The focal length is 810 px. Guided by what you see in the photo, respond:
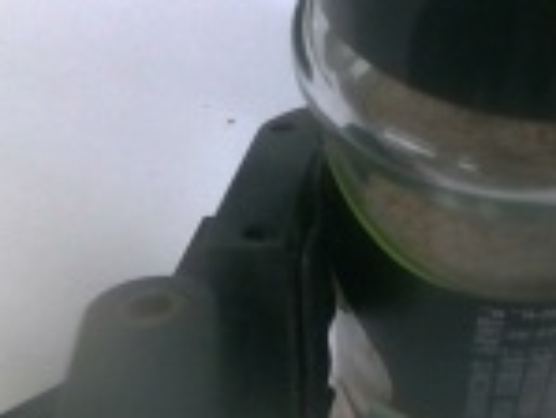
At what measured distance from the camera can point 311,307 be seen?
0.07 metres

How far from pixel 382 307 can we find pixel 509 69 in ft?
0.10

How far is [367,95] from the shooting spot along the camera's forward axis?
0.186 feet

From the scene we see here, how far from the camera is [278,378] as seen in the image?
0.234 feet

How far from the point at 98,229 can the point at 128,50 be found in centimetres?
5.4

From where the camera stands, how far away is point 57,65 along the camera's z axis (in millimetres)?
195

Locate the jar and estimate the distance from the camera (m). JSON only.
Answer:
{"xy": [501, 292], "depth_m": 0.063}

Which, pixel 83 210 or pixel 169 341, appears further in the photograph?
pixel 83 210

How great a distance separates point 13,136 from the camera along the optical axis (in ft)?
0.59

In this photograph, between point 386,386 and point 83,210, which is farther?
point 83,210

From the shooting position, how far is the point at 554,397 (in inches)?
3.30

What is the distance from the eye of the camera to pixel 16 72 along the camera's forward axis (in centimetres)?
19.3

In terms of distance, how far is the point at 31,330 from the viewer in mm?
148

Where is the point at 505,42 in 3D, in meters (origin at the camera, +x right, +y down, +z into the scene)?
(0.014, -0.010, 0.047)

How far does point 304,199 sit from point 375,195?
0.01m

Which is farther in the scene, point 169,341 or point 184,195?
point 184,195

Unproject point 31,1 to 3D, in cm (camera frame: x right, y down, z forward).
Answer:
(-6.1, -5.2, 21.2)

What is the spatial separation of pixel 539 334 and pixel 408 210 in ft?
0.05
